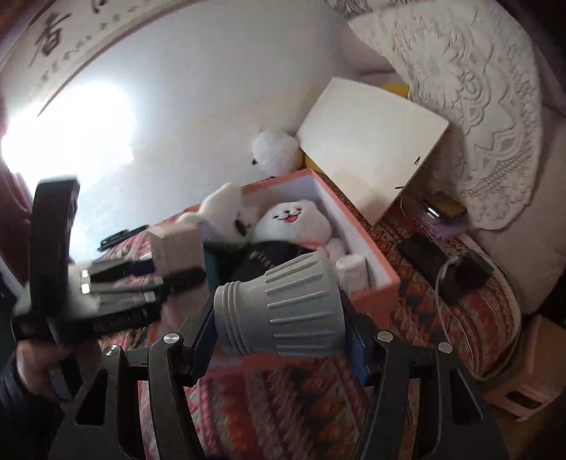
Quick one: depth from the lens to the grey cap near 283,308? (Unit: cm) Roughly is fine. 10
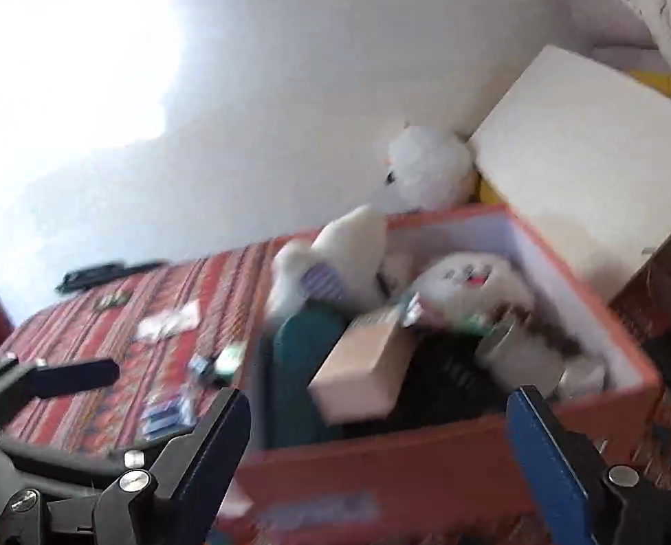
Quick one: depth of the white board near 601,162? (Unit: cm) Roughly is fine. 54
